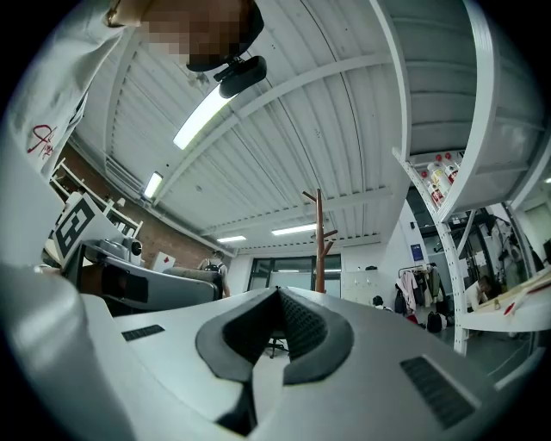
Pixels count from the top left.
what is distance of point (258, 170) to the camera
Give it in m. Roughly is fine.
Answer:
2.14 m
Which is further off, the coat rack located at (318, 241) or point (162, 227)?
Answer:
Point (162, 227)
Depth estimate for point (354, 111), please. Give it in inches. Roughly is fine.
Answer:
45 in
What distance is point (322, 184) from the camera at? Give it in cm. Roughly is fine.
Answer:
220 cm
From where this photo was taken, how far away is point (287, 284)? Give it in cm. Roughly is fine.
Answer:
425 cm
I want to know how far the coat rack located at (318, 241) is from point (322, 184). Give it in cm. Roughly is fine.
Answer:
191 cm
